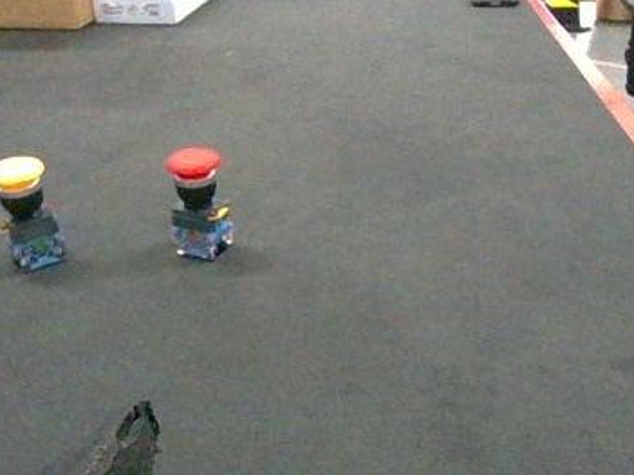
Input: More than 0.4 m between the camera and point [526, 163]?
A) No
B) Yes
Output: B
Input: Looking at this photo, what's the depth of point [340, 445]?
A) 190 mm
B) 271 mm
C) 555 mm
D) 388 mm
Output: D
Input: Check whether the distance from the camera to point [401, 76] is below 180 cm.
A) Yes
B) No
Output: A
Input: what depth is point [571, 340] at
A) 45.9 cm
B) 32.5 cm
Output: A
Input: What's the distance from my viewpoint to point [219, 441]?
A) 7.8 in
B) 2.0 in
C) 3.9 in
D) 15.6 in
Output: D
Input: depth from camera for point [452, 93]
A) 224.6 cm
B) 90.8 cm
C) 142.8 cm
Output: B
